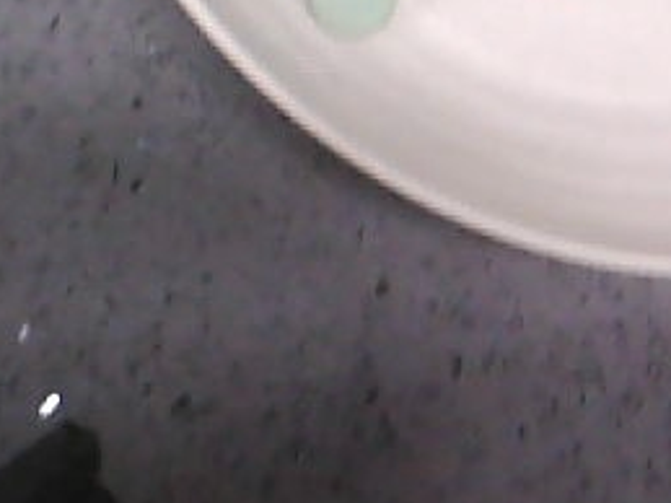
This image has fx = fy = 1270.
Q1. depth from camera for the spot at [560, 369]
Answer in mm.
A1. Approx. 239mm

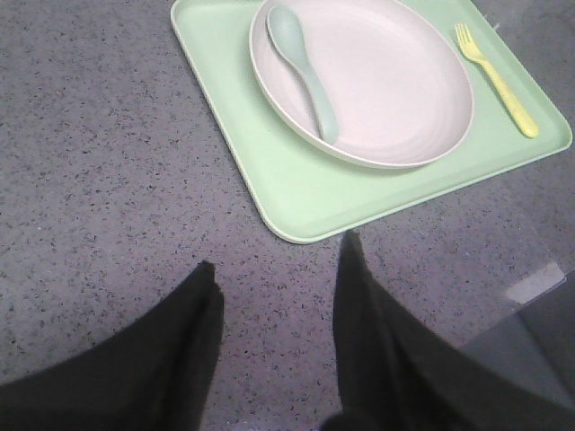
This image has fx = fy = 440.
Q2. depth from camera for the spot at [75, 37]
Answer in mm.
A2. Approx. 375mm

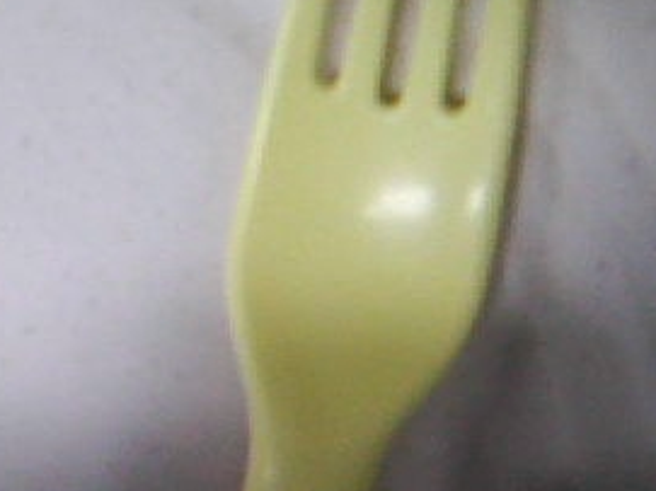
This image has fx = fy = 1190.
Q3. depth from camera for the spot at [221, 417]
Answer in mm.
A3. Approx. 121mm

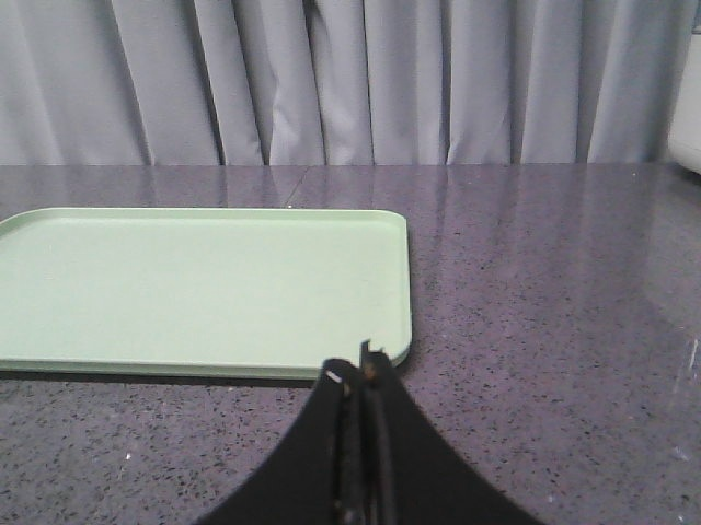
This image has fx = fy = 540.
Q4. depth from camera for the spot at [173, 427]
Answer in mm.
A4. Approx. 257mm

